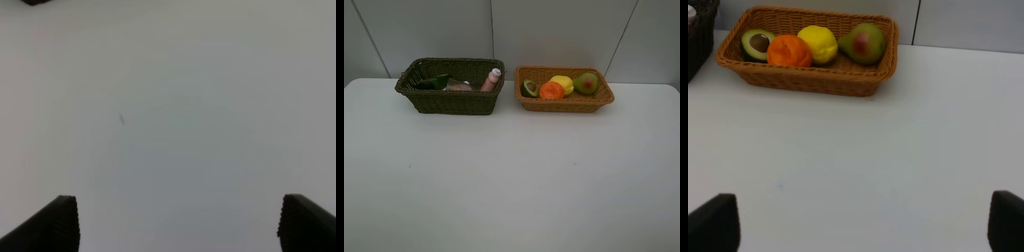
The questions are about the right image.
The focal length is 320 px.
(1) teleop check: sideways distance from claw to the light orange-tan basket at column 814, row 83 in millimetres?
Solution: Left by 69 millimeters.
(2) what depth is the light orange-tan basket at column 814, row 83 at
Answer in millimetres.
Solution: 509 millimeters.
